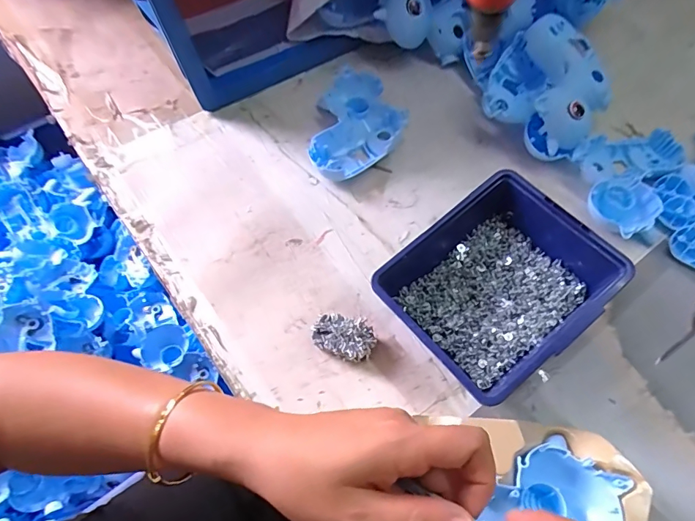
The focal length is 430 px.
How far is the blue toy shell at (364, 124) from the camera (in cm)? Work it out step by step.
Edges: (382, 85), (319, 172)
Actual span ≈ 12.5 cm
Apparent span = √((382 - 319)² + (172 - 85)²) = 107 px
Depth = focal length × actual span / apparent span = 430 × 12.5 / 107 = 50.2 cm
